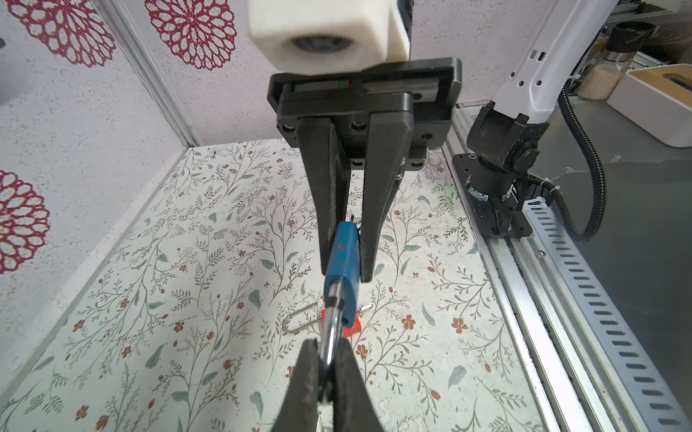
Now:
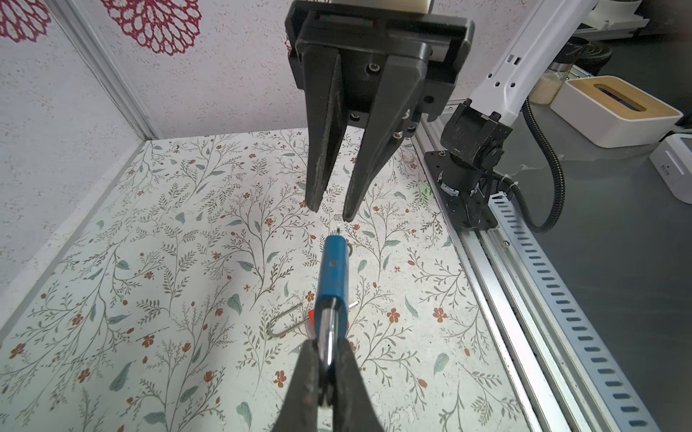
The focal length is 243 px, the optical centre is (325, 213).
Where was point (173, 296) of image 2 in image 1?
[202, 288]
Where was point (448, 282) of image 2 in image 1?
[471, 292]
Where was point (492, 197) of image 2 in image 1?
[528, 202]
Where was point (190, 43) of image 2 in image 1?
[227, 58]
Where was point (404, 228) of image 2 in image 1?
[425, 233]
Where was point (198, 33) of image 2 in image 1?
[233, 48]
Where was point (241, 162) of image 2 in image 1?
[269, 166]
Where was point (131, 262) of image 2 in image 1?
[169, 256]
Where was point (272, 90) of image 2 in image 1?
hidden
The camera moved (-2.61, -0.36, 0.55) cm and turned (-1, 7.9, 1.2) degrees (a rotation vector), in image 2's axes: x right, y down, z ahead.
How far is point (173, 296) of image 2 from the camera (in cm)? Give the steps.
Same point in image 1: (202, 288)
Lens distortion: small
Without the rotation = (202, 288) rotated by (1, -7.9, -1.2) degrees = (159, 293)
Disparity in x = 159 − 173 = -14 px
Pixels from centre = 159 − 325 = -166 px
Depth = (focal length × move right − pixels from centre × move ahead) / disparity = (243 × (-2.61) − (-166) × 0.55) / (-14) = (-634.23 − (-91.3)) / (-14) = -542.93 / (-14) = 38.8 cm
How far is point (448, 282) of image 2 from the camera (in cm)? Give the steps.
Same point in image 1: (471, 292)
Lens distortion: small
Without the rotation = (471, 292) rotated by (1, -7.9, -1.2) degrees = (429, 280)
Disparity in x = 429 − 448 = -19 px
Pixels from centre = 429 − 325 = 104 px
Depth = (focal length × move right − pixels from centre × move ahead) / disparity = (243 × (-2.61) − 104 × 0.55) / (-19) = (-634.23 − 57.2) / (-19) = -691.43 / (-19) = 36.4 cm
